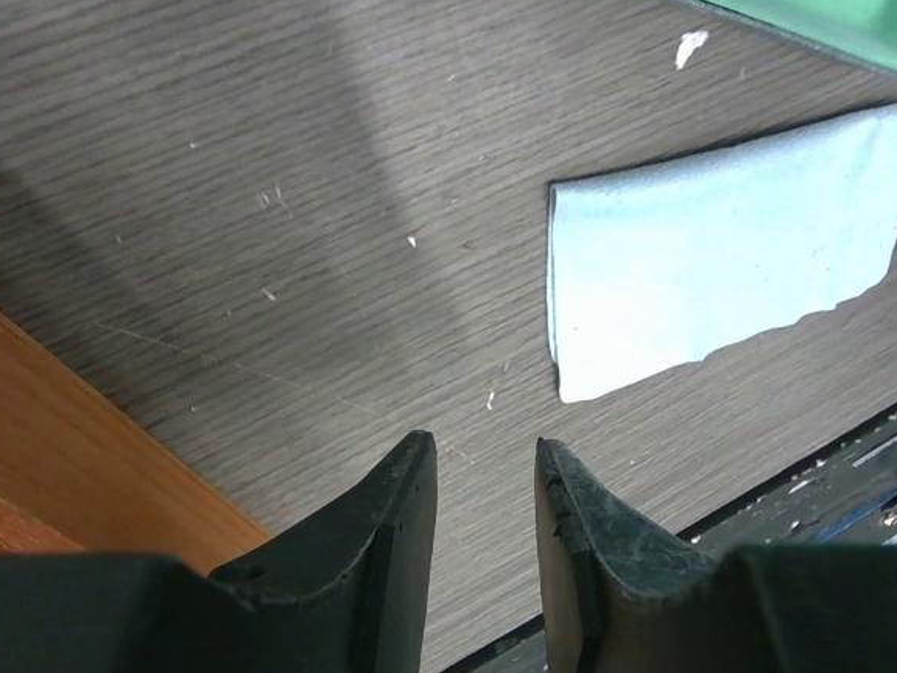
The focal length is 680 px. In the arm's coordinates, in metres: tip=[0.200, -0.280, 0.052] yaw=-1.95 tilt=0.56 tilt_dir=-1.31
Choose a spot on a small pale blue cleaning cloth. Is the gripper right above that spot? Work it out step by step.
Small pale blue cleaning cloth: pixel (710, 243)
Spot straight below the gripper: (418, 364)
Gap right in the image ~ 0.091 m
Gap up in the image ~ 0.020 m
Image right, in the arm's axes = (cos(yaw), sin(yaw)) = (cos(-1.95), sin(-1.95)) = (-0.370, -0.929)
Image up, in the arm's axes = (-sin(yaw), cos(yaw)) = (0.929, -0.370)
Move = gap right * image right + gap up * image up = 0.091 * (-0.370, -0.929) + 0.020 * (0.929, -0.370) = (-0.015, -0.092) m
Target = tip + move = (0.200, -0.280) + (-0.015, -0.092) = (0.185, -0.372) m
Length of the move = sqrt((-0.015)**2 + (-0.092)**2) = 0.093 m
Lined up (within 0.02 m)? 0.093 >= 0.02, so no
